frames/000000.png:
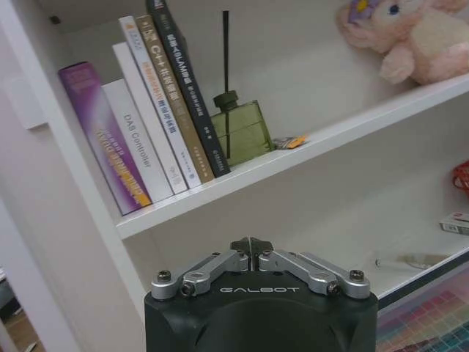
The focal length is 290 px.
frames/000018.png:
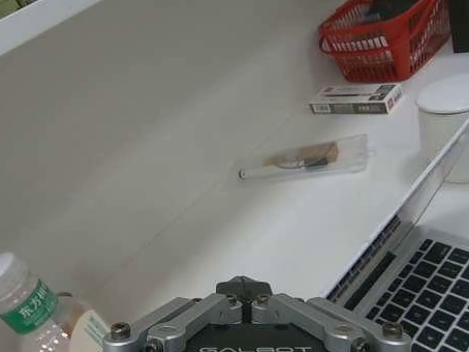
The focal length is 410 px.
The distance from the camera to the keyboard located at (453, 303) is 0.372 m.
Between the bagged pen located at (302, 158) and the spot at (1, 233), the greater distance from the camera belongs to the bagged pen located at (302, 158).
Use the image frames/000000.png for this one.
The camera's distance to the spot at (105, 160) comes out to 0.391 m.
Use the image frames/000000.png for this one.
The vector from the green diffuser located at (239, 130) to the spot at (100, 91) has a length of 0.217 m.
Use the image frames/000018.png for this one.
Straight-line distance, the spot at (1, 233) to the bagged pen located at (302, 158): 0.397 m.
